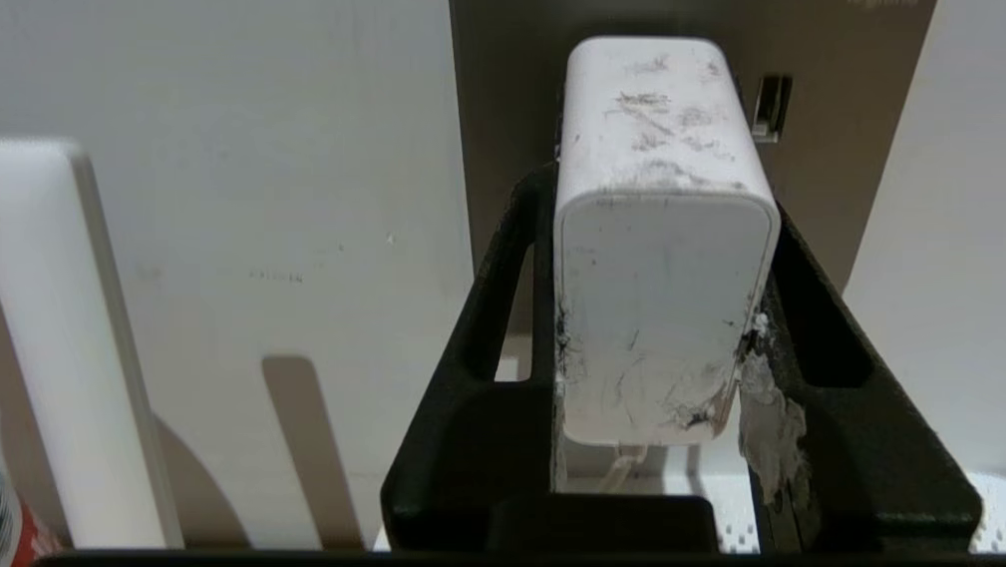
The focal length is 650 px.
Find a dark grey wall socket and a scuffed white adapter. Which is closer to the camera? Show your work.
Dark grey wall socket: at (841, 97), depth ≈ 12.8 cm
Scuffed white adapter: at (664, 247), depth ≈ 9.1 cm
Compare the depths: 9.1 < 12.8
Closer: scuffed white adapter
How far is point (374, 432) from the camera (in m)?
0.187
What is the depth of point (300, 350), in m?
0.170
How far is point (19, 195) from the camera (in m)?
0.082
